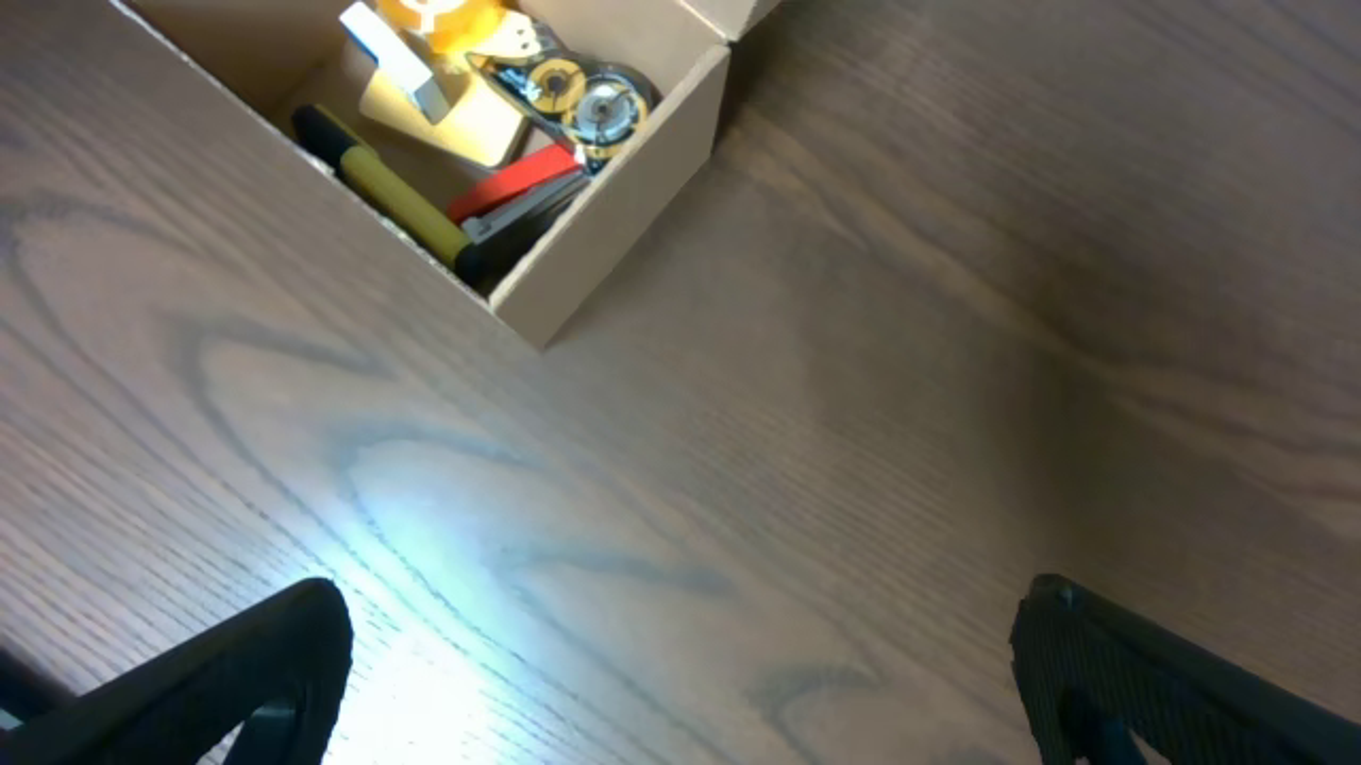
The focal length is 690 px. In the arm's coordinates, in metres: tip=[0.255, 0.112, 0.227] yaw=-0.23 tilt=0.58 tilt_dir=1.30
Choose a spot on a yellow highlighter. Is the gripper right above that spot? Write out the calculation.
Yellow highlighter: at (324, 134)
Where the gripper would land: (660, 528)
Error right in the picture ≈ -0.163 m
Error up in the picture ≈ 0.184 m
Picture right, in the arm's axes = (cos(yaw), sin(yaw)) = (cos(-0.23), sin(-0.23)) = (0.974, -0.228)
Picture up, in the arm's axes = (-sin(yaw), cos(yaw)) = (0.228, 0.974)
Move = error right × picture right + error up × picture up = -0.163 × (0.974, -0.228) + 0.184 × (0.228, 0.974) = (-0.117, 0.216) m
Goal = tip + move = (0.255, 0.112) + (-0.117, 0.216) = (0.138, 0.328) m
Length of the move = √((-0.117)² + 0.216²) = 0.246 m
Lined up (within 0.02 m)? 0.246 ≥ 0.02, so no
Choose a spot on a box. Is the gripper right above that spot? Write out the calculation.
Box: at (266, 45)
Where the gripper would land: (660, 528)
Error right in the picture ≈ -0.190 m
Error up in the picture ≈ 0.223 m
Picture right, in the arm's axes = (cos(yaw), sin(yaw)) = (cos(-0.23), sin(-0.23)) = (0.974, -0.228)
Picture up, in the arm's axes = (-sin(yaw), cos(yaw)) = (0.228, 0.974)
Move = error right × picture right + error up × picture up = -0.190 × (0.974, -0.228) + 0.223 × (0.228, 0.974) = (-0.134, 0.261) m
Goal = tip + move = (0.255, 0.112) + (-0.134, 0.261) = (0.121, 0.373) m
Length of the move = √((-0.134)² + 0.261²) = 0.293 m
Lined up (within 0.02 m)? 0.293 ≥ 0.02, so no
